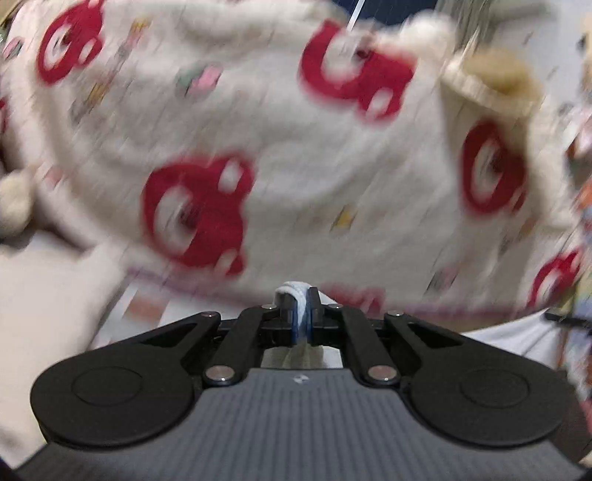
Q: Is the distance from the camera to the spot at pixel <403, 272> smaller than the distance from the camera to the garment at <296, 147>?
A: no
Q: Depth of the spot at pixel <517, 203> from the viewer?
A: approx. 18.8 inches
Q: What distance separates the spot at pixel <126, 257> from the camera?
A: approx. 18.6 inches
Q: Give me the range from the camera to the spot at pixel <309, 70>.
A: approx. 15.4 inches
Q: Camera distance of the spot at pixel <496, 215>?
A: approx. 19.1 inches
